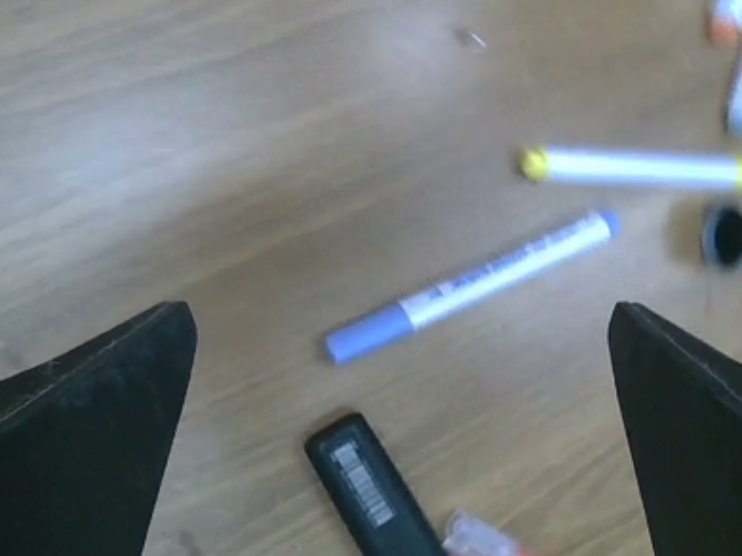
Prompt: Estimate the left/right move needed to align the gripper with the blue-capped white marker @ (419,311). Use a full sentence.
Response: Seen from the wrist camera, the blue-capped white marker @ (419,311) is offset from the fingertips by 0.2 cm to the right.

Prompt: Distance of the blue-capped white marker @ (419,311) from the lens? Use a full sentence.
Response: The distance from the camera to the blue-capped white marker @ (419,311) is 27.3 cm.

